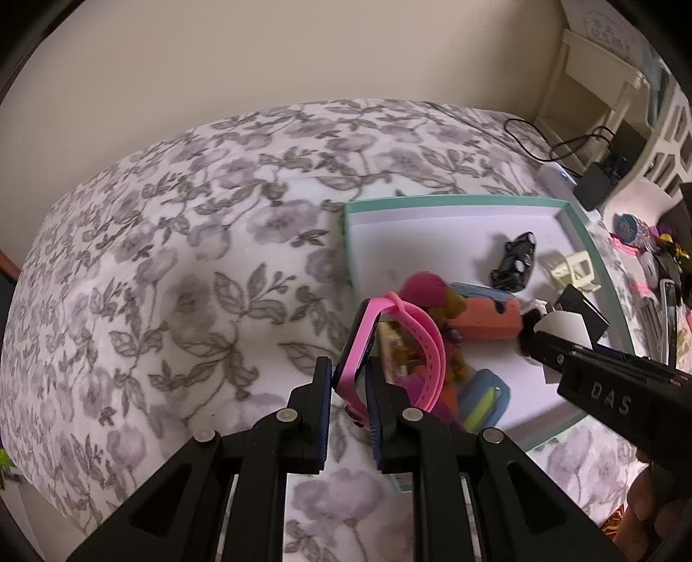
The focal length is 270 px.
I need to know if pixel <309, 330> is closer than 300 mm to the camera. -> Yes
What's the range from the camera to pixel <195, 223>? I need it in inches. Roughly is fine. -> It's 10 in away.
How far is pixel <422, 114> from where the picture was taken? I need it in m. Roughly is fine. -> Its depth is about 0.35 m.
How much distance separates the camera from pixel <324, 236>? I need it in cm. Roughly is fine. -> I'd estimate 25 cm.
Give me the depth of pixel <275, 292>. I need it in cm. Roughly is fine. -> Depth: 23 cm.
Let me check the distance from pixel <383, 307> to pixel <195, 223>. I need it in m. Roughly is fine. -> Best guess: 0.26 m.
